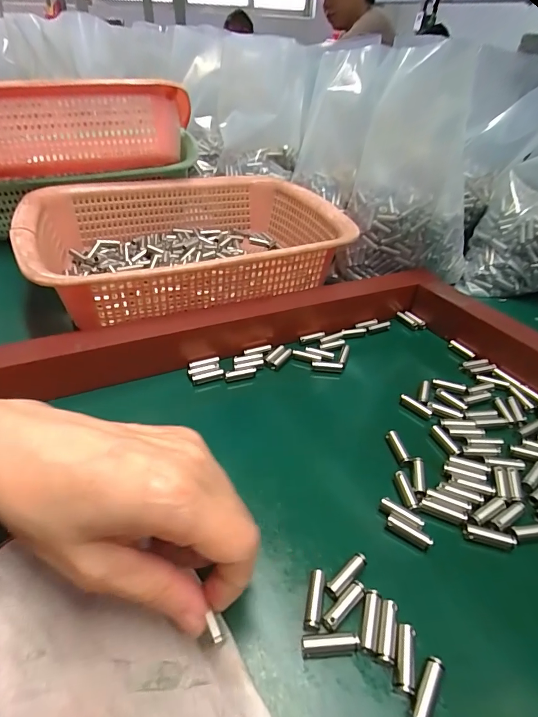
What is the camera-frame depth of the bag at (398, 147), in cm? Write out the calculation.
Edge pixels: (414, 45), (398, 271)
Physical size parallel to the image plane ~ 22.6 cm
Size in the image = sqrt((414 - 398)**2 + (271 - 45)**2) = 227 px
Focal length ~ 390 px
Distance from the camera = focal length * physical size / size in the image = 390 * 22.6 / 227 = 38.8 cm
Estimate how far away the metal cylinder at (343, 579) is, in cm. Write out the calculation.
Edge pixels: (365, 556), (328, 594)
Physical size parallel to the image plane ~ 2.6 cm
Size in the image = sqrt((365 - 328)**2 + (594 - 556)**2) = 53 px
Distance from the camera = focal length * physical size / size in the image = 390 * 2.6 / 53 = 19.1 cm
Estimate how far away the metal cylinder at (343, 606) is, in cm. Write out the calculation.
Edge pixels: (362, 584), (325, 628)
Physical size parallel to the image plane ~ 2.7 cm
Size in the image = sqrt((362 - 325)**2 + (628 - 584)**2) = 57 px
Distance from the camera = focal length * physical size / size in the image = 390 * 2.7 / 57 = 18.5 cm
